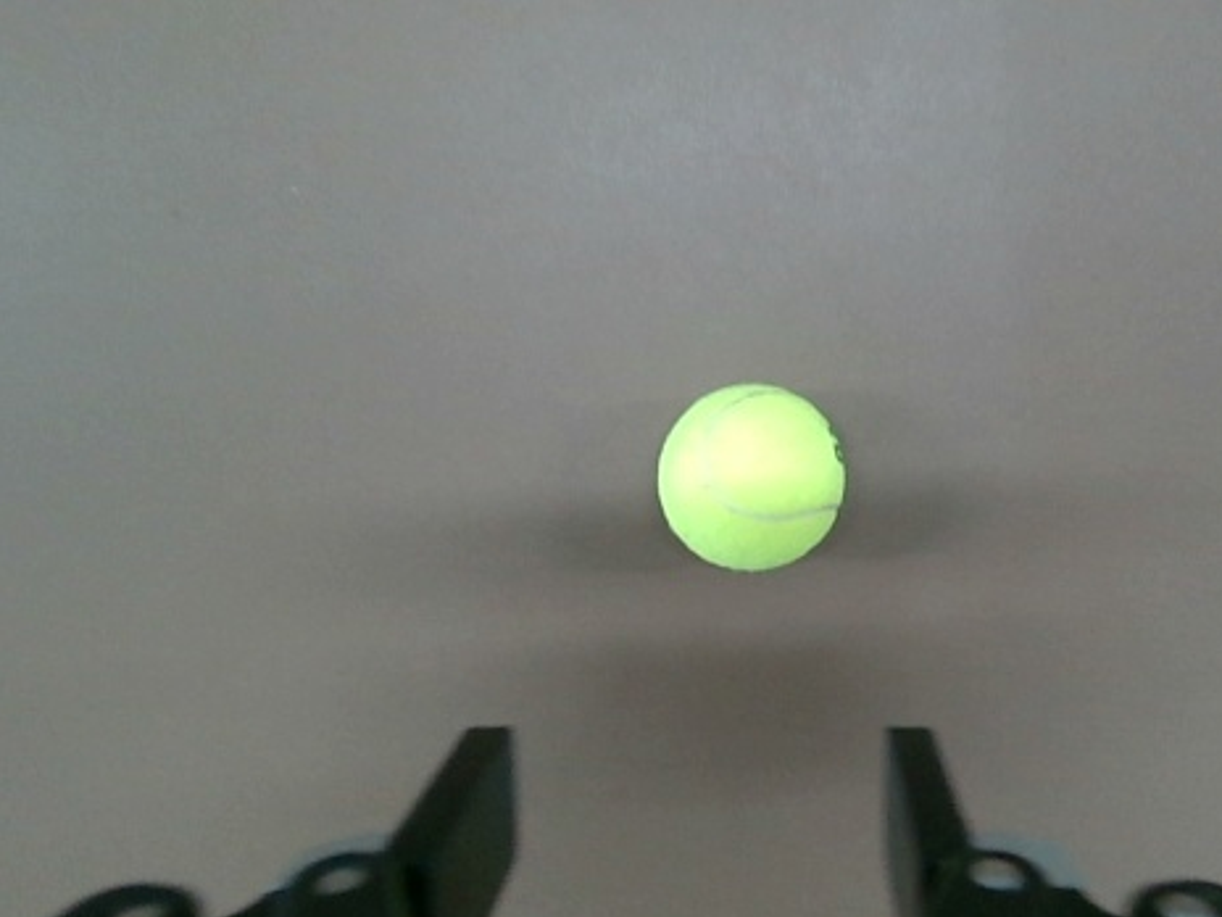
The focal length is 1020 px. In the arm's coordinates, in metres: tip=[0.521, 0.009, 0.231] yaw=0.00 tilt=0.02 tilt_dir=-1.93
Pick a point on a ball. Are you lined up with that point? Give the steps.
Ball: pixel (754, 478)
Spot straight below the gripper: (736, 507)
Error right in the picture ≈ 0.007 m
Error up in the picture ≈ 0.010 m
Picture right, in the arm's axes = (cos(yaw), sin(yaw)) = (cos(0.00), sin(0.00)) = (1.000, 0.000)
Picture up, in the arm's axes = (-sin(yaw), cos(yaw)) = (0.000, 1.000)
Move = error right × picture right + error up × picture up = 0.007 × (1.000, 0.000) + 0.010 × (0.000, 1.000) = (0.007, 0.010) m
Target = tip + move = (0.521, 0.009) + (0.007, 0.010) = (0.528, 0.019) m
Distance to move = √(0.007² + 0.010²) = 0.012 m
Lined up (within 0.02 m)? 0.012 < 0.02, so yes
